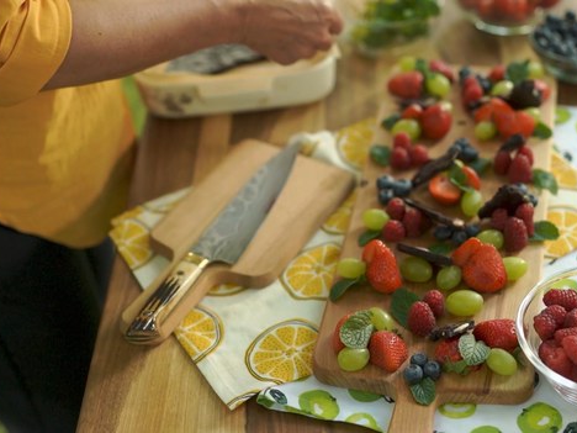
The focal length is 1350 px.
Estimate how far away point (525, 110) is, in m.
1.602
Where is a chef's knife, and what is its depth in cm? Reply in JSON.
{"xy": [213, 247], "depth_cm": 144.3}
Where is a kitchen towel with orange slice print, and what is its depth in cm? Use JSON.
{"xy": [307, 278], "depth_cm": 145.0}
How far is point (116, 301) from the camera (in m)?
1.452
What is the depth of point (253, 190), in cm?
152.0
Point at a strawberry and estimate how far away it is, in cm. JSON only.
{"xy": [381, 267], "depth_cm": 138.4}
